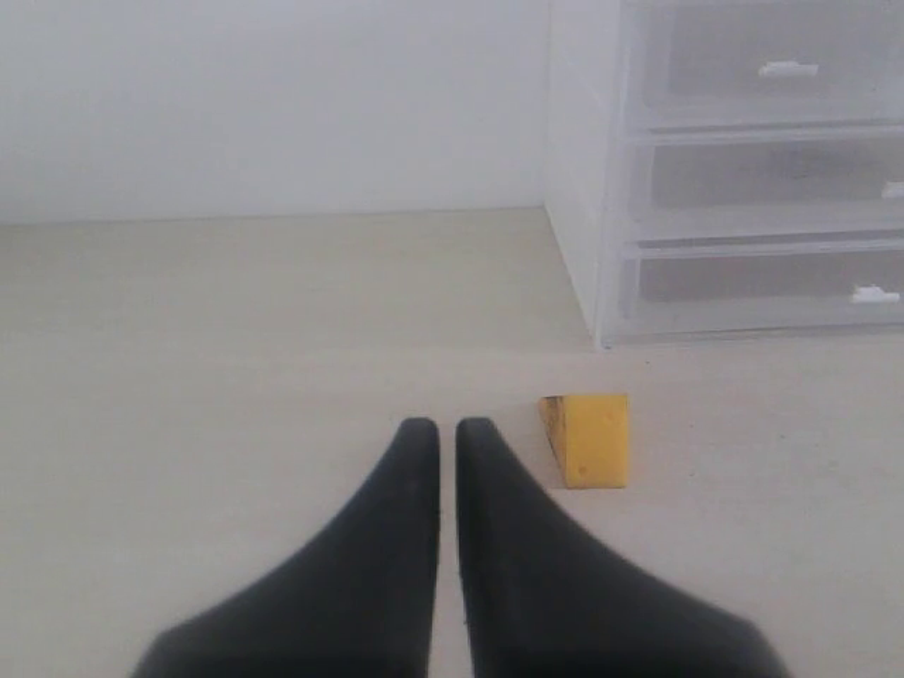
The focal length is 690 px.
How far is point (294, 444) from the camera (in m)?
0.408
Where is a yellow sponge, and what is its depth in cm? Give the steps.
Pixel: (585, 424)
Endpoints: (583, 394), (583, 488)
Apparent span = 488 − 394 = 94 px
True span ≈ 5.0 cm
Depth = focal length × true span ÷ apparent span = 690 × 5.0 ÷ 94 = 36.7 cm
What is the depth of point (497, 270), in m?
0.583
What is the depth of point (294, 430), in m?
0.418
